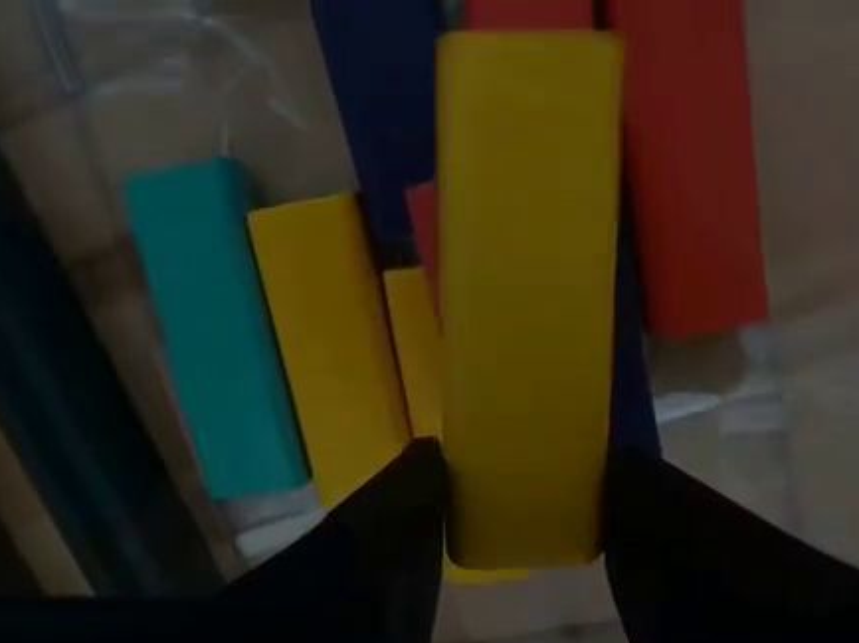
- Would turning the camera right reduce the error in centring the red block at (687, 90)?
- Yes
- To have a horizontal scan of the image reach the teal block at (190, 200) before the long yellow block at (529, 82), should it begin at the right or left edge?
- Left
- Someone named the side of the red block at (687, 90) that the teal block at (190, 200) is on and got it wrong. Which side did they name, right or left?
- Right
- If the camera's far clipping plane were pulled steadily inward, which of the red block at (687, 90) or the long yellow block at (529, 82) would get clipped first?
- The red block
